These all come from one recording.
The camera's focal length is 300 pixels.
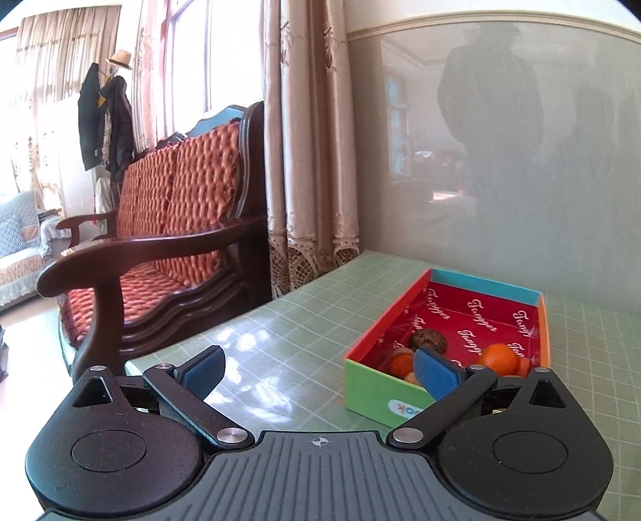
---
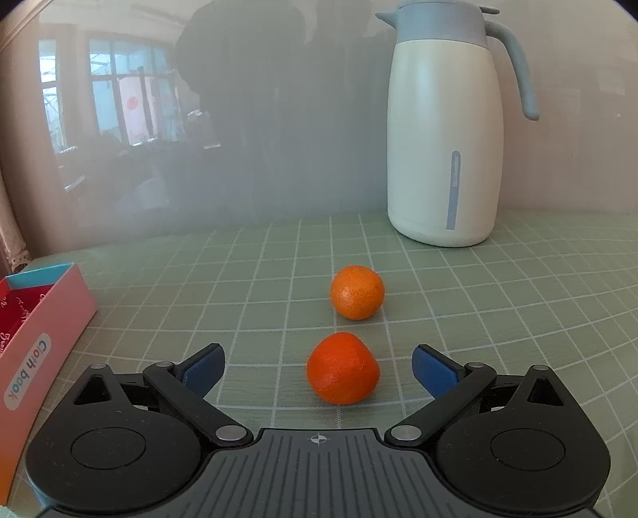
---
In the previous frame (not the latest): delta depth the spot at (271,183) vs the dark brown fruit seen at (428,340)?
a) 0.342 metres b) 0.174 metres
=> a
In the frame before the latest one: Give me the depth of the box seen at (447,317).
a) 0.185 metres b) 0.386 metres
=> b
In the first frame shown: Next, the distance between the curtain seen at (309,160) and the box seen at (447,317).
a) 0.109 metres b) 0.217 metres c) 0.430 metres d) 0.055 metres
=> c
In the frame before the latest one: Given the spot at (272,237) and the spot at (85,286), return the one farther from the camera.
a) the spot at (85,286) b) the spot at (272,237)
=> b
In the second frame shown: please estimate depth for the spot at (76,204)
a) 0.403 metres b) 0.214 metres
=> a
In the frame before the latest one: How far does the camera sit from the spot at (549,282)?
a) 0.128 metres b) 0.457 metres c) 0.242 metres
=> b
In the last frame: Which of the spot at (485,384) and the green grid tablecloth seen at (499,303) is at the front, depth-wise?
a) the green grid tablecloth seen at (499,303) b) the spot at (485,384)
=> b
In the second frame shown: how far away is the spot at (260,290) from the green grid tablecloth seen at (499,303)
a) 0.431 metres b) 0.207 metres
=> b
